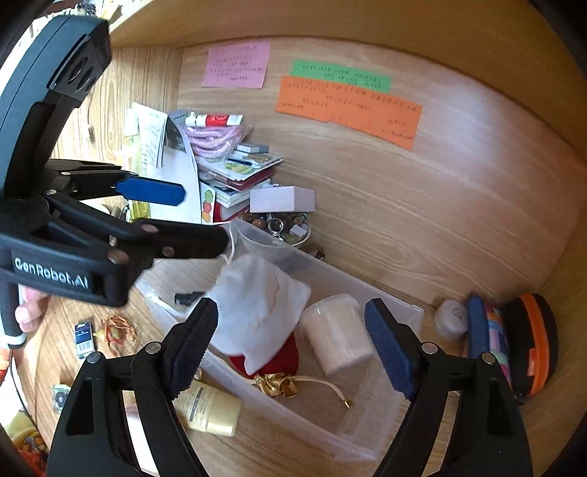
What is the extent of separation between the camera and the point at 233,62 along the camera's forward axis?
28.7 centimetres

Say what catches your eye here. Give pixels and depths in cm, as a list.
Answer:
- white jar (338,334): 19.1 cm

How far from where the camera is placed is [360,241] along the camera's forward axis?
1.108ft

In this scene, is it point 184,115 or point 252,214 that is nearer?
point 252,214

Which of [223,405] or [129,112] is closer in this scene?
[223,405]

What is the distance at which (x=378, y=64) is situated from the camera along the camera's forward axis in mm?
204

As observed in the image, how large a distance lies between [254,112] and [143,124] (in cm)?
17.7

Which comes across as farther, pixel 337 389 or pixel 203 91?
pixel 203 91

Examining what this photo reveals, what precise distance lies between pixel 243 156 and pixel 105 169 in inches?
7.98

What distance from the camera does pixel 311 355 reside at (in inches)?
8.79

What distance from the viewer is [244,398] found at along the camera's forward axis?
6.85 inches

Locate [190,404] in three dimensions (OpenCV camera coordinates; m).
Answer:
(-0.083, 0.134, 0.141)

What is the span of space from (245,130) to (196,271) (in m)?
0.22

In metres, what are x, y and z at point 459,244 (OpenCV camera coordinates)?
(0.240, 0.000, 0.257)

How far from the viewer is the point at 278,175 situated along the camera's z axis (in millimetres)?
355

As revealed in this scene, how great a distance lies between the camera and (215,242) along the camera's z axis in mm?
115

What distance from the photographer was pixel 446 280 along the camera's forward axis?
0.29 meters

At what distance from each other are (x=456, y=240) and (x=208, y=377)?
35.2 cm
